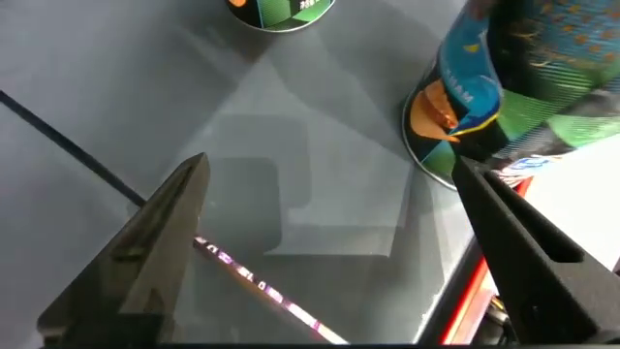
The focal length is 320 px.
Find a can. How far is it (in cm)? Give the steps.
Position in the image: (276, 15)
Endpoints: (235, 15), (322, 15)
Span in pixels = 322 − 235 = 87 px
Physical span ≈ 4.9 cm
Depth = focal length × physical span ÷ span in pixels = 320 × 4.9 ÷ 87 = 18.0 cm
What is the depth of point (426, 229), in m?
0.147
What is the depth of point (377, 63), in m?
0.175
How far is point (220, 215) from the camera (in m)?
0.153
